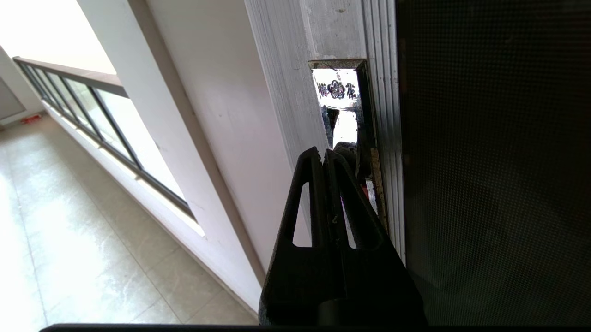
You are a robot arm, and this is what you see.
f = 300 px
more distant of the spot at (243, 147) / the spot at (15, 257): spot at (15, 257)
camera depth of the spot at (150, 278) (centimeters): 199
distance between the spot at (38, 263) and the spot at (149, 216) (centimeters): 89
the spot at (38, 263) behind the spot at (152, 170) (depth) (centimeters): 49
